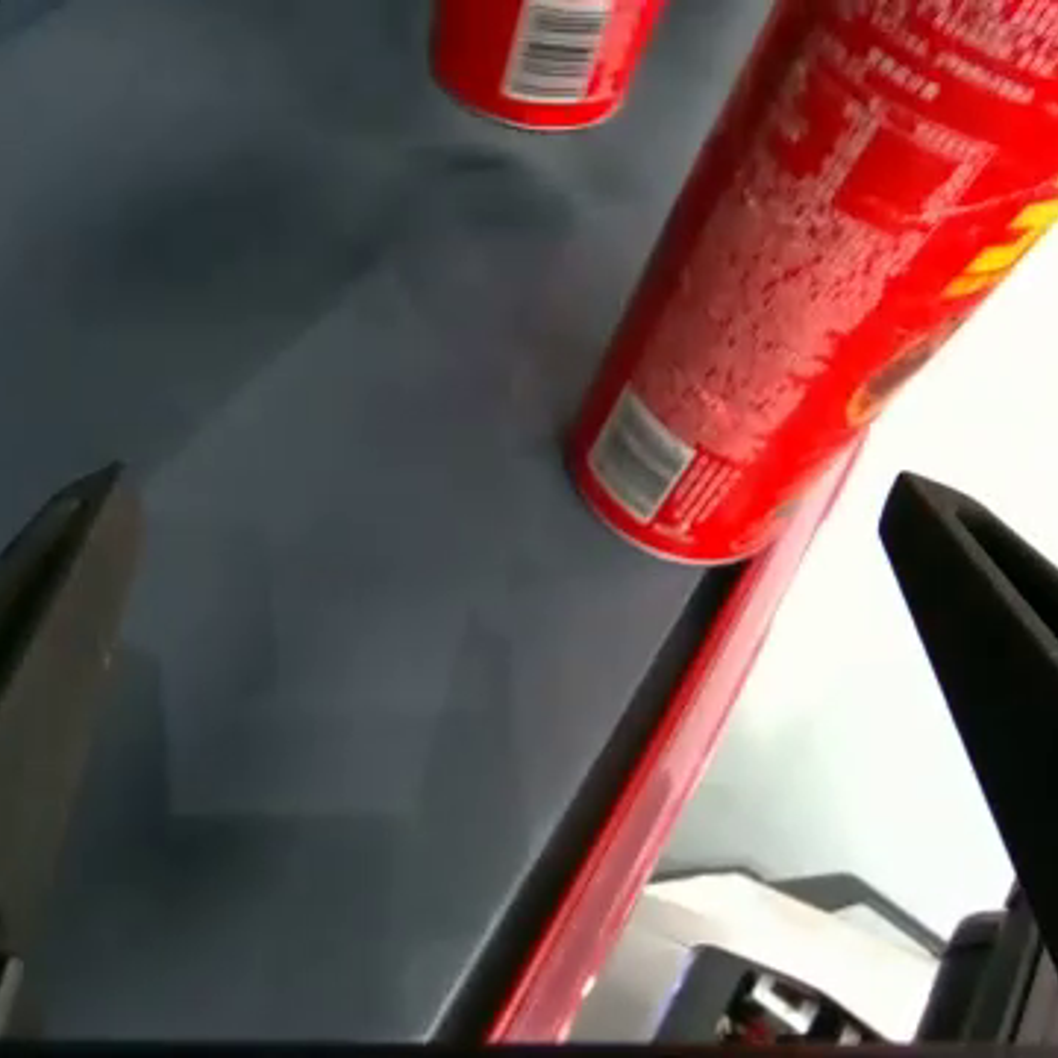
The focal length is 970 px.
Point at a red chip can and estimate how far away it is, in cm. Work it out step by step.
Location: (830, 280)
Edges: (737, 88), (976, 306)
Size in pixels = √((976 - 737)² + (306 - 88)²) = 323 px
Real size ≈ 6.2 cm
Depth = focal length · real size / size in pixels = 970 · 6.2 / 323 = 18.6 cm
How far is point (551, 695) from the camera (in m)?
0.24
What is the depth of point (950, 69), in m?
0.15
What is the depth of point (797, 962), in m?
0.96
